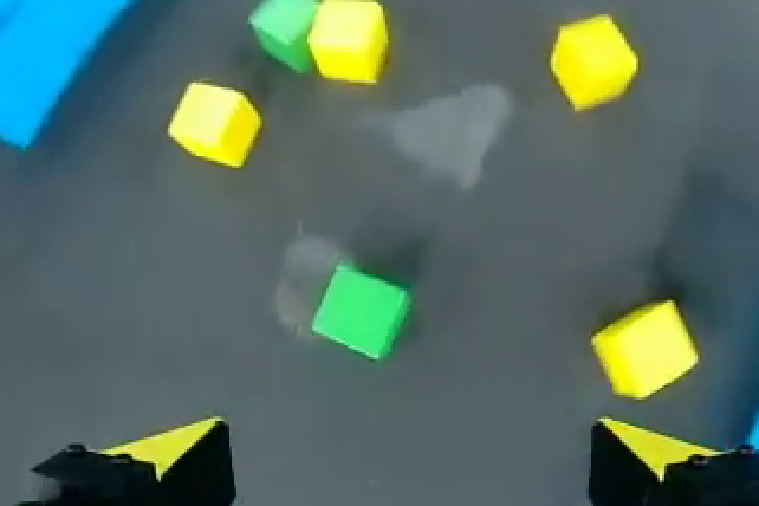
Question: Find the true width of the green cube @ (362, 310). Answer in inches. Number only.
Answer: 1.3

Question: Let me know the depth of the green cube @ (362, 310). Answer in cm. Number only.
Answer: 19.3

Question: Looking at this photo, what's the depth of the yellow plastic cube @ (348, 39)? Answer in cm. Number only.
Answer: 22.3

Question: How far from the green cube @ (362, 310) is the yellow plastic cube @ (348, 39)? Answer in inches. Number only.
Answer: 5.1

